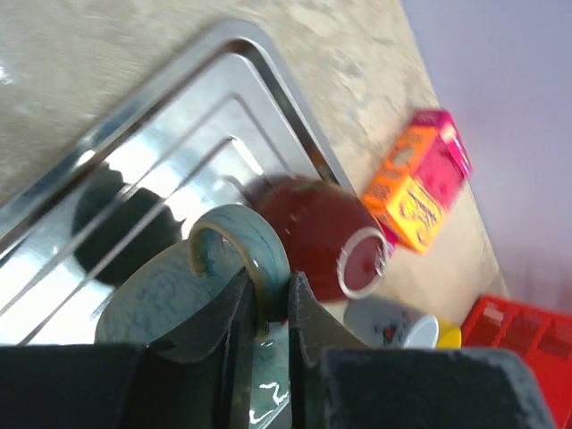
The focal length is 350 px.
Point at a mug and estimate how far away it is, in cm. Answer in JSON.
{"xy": [334, 241], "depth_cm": 25.4}
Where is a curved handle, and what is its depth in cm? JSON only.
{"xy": [233, 222], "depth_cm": 12.8}
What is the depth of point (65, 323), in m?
0.23
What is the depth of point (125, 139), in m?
0.22
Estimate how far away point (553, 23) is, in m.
0.29
